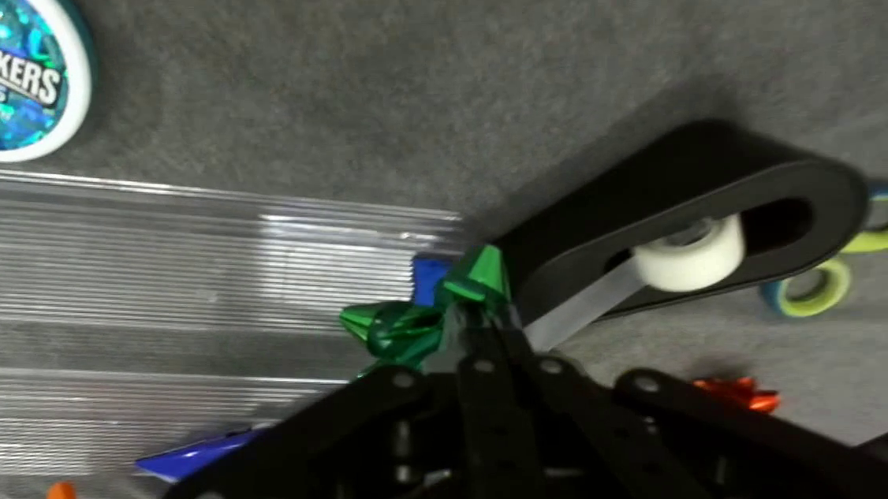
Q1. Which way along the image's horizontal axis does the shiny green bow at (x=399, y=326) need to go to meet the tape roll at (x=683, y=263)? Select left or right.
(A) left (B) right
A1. (B) right

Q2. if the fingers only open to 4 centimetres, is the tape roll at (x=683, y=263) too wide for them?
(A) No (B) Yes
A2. (A) No

